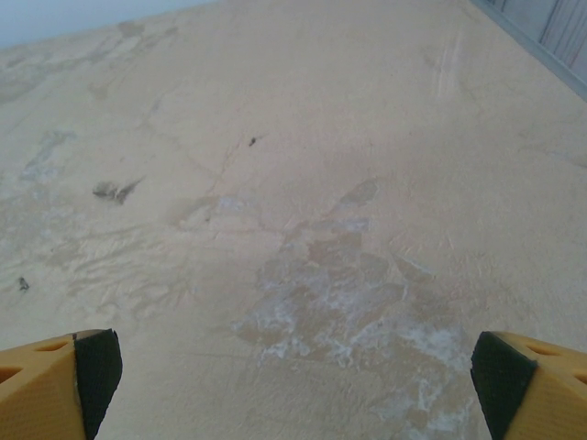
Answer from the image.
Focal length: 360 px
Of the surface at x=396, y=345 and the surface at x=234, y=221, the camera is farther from the surface at x=234, y=221.
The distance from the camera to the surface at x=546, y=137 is 8.7 in.
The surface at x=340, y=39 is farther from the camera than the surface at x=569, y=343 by 6.7 in.
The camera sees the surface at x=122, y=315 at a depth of 7.3 in.
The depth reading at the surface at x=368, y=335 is 6.4 in.
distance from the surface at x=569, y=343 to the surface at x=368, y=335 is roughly 3.3 in
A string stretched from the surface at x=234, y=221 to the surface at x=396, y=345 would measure 4.4 in.
